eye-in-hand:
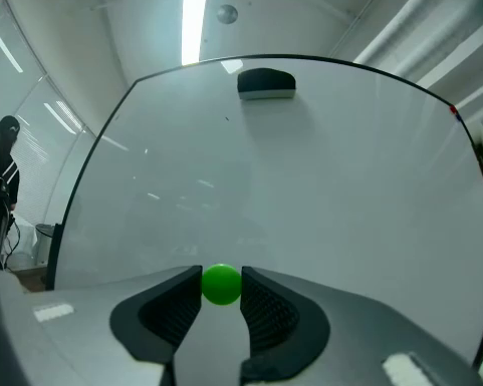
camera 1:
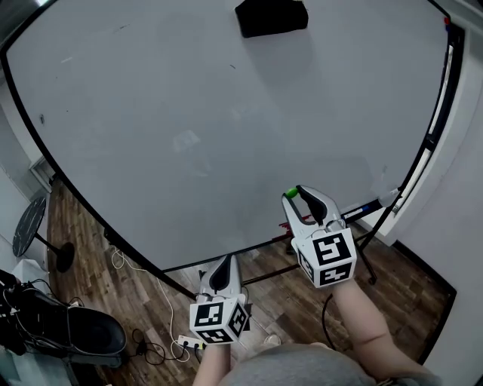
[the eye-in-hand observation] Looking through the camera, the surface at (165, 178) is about 247 mm away.
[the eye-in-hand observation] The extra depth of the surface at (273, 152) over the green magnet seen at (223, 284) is 137 mm.
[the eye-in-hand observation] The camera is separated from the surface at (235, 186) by 226 mm.
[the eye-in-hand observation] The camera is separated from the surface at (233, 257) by 193 mm.
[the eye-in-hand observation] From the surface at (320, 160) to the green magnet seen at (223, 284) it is 216 mm.
